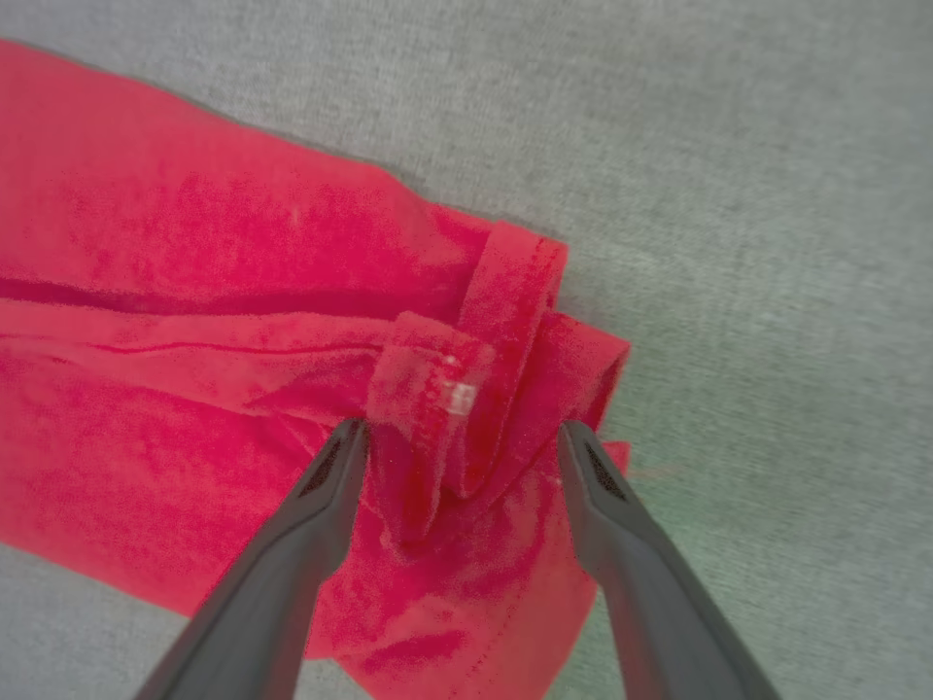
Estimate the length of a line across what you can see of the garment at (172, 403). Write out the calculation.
Real span ≈ 13.1 cm
Edges: (101, 580), (280, 139)
Span in the image = √((280 - 101)² + (580 - 139)²) = 476 px
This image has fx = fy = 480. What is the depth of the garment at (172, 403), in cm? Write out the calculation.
Distance = focal length × real span / span in the image = 480 × 13.1 / 476 = 13.2 cm
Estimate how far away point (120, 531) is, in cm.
13.0
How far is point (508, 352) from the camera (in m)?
0.106
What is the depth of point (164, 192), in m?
0.120
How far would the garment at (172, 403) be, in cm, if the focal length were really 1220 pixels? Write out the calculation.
Distance = focal length × real span / span in the image = 1220 × 13.1 / 476 = 33.6 cm
